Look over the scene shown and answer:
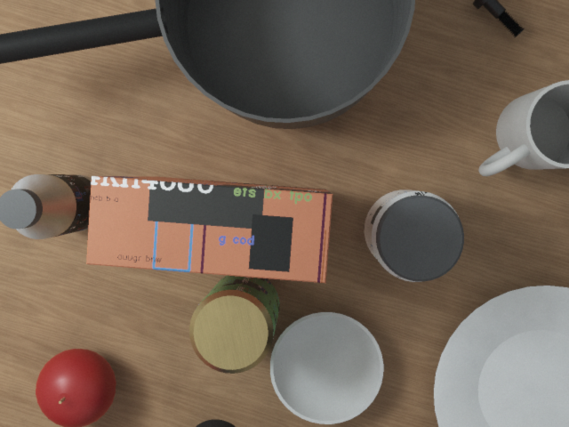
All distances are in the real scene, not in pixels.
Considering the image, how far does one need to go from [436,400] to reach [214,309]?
0.792 feet

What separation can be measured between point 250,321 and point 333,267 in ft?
0.468

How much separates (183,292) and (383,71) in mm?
283

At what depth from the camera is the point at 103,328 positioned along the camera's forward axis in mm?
674

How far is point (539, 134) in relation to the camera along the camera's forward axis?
2.121ft

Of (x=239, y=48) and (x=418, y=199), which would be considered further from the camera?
(x=239, y=48)

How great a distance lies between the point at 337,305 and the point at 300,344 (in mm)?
51

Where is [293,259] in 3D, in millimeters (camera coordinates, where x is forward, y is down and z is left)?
(458, 30, -6)

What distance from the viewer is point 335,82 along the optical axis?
0.651 m

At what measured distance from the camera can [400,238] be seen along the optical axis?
556 mm

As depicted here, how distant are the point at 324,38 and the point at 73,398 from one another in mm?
391

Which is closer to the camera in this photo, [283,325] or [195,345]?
[195,345]

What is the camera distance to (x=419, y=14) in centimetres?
64.9

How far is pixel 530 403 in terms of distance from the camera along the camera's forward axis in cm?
65.9

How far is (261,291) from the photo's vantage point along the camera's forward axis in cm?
58.9

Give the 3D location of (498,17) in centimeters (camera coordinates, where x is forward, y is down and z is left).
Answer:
(63.3, -17.6, -19.2)

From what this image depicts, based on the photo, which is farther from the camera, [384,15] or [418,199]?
[384,15]

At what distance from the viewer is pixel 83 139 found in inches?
26.20

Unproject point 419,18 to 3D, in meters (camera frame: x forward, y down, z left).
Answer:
(0.649, -0.180, -0.124)

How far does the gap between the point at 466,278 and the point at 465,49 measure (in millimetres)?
212

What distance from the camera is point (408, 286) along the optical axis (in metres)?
0.662
